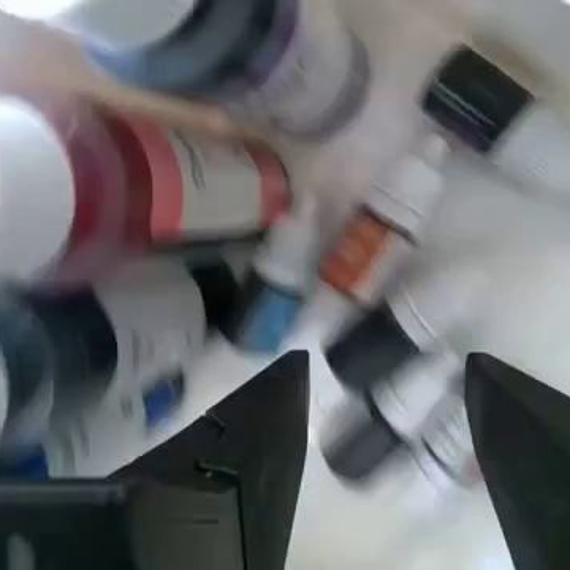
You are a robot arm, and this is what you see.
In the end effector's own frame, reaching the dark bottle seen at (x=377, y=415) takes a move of 0.2 cm left, 2.7 cm down and 2.7 cm forward.
